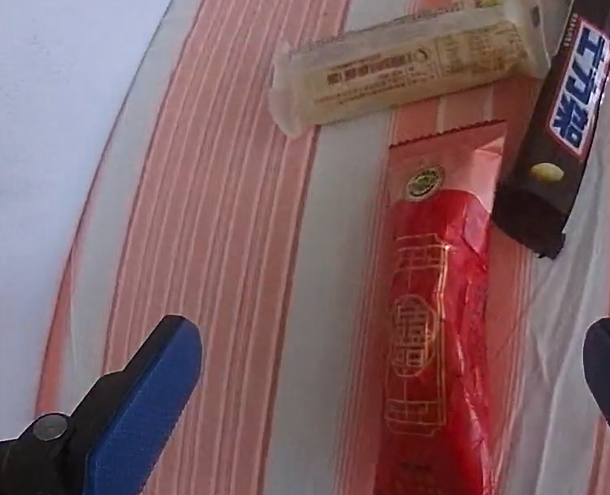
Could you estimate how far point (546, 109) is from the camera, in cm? 13.9 cm
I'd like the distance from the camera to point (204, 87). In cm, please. 21.8 cm
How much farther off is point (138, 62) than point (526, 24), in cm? 8.4 cm
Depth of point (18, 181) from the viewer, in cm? 19.9 cm
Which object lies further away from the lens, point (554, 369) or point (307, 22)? point (307, 22)
